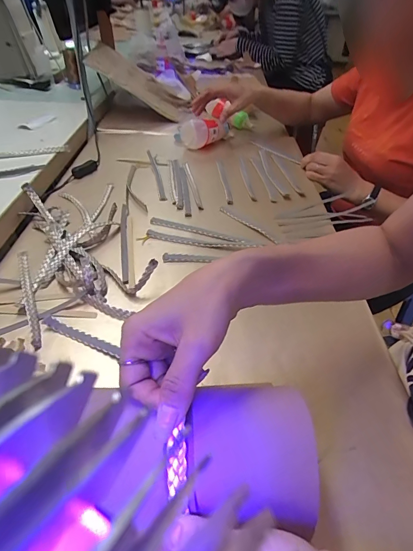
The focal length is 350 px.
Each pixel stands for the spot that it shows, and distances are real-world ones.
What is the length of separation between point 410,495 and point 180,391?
25.1 centimetres

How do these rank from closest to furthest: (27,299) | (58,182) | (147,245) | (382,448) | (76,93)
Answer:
(382,448)
(27,299)
(147,245)
(58,182)
(76,93)

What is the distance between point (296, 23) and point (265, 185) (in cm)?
125.4

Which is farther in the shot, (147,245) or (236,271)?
(147,245)

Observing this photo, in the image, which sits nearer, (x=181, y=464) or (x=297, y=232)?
(x=181, y=464)

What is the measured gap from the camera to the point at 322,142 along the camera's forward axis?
2616 mm

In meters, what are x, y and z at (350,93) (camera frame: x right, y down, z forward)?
(0.367, -0.464, 0.887)

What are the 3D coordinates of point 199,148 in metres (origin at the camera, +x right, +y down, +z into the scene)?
(-0.018, -0.303, 0.831)

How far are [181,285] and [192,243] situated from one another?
1.003 ft

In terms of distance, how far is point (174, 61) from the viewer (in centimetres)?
137.3

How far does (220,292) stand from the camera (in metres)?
0.238

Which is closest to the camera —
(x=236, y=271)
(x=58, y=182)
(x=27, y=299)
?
(x=236, y=271)

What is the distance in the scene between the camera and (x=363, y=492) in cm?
30.4

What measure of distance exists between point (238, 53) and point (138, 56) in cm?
45.2

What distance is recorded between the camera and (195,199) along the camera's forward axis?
657mm

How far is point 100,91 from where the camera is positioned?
3.518 ft

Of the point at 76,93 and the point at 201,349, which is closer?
the point at 201,349

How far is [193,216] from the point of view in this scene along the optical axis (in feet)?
2.048

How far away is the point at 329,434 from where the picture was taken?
1.123 ft

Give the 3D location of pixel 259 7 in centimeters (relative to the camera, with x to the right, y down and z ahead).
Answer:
(24.7, -124.2, 161.2)

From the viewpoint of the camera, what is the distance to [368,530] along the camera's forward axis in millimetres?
284

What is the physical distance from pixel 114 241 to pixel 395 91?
0.632 meters

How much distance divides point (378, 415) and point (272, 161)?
595mm
